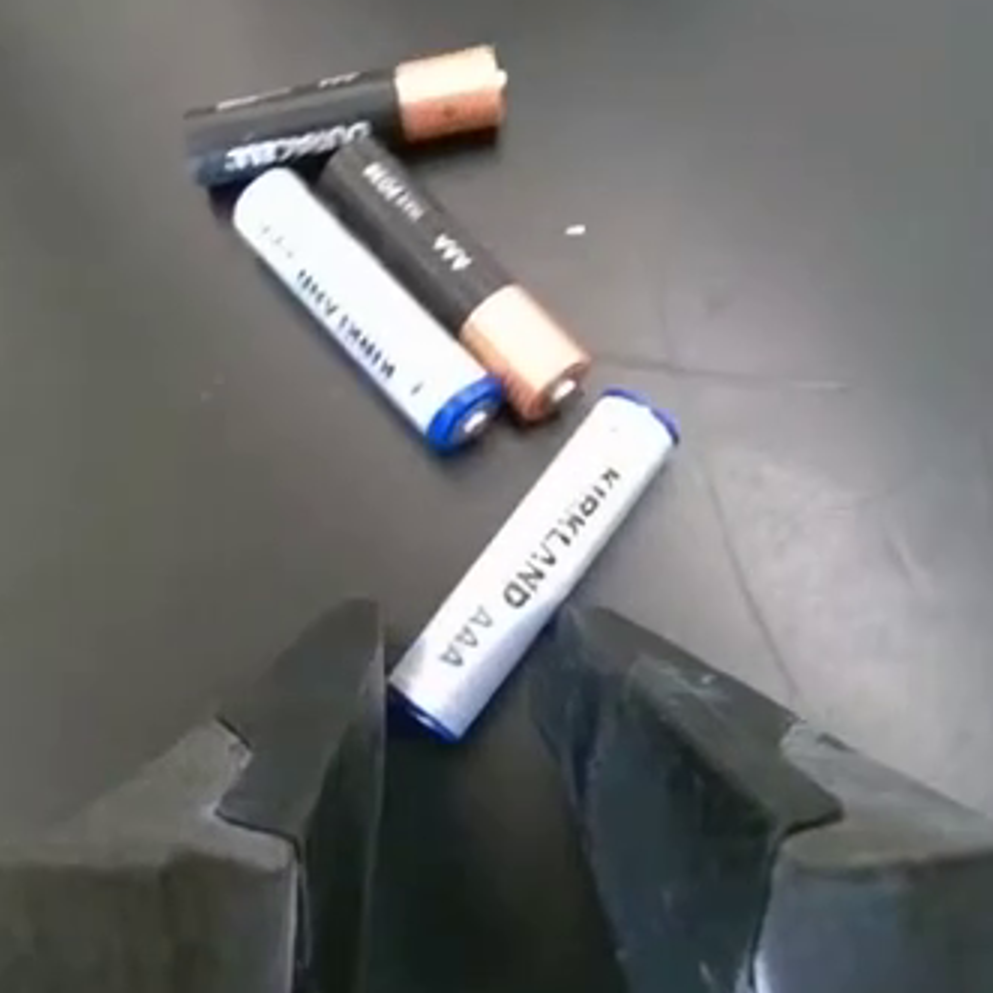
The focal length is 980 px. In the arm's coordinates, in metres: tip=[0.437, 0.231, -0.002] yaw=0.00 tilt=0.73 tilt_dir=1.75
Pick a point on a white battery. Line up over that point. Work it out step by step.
White battery: at (520, 577)
Going straight down, the gripper lands at: (473, 642)
Offset right in the picture ≈ 0.006 m
Offset up in the picture ≈ 0.004 m
Picture right, in the arm's axes = (cos(yaw), sin(yaw)) = (cos(0.00), sin(0.00)) = (1.000, 0.000)
Picture up, in the arm's axes = (-sin(yaw), cos(yaw)) = (0.000, 1.000)
Move = offset right × picture right + offset up × picture up = 0.006 × (1.000, 0.000) + 0.004 × (0.000, 1.000) = (0.006, 0.004) m
Goal = tip + move = (0.437, 0.231) + (0.006, 0.004) = (0.443, 0.235) m
Distance to move = √(0.006² + 0.004²) = 0.007 m
Lined up to begin with (within 0.02 m)? 0.007 < 0.02, so yes
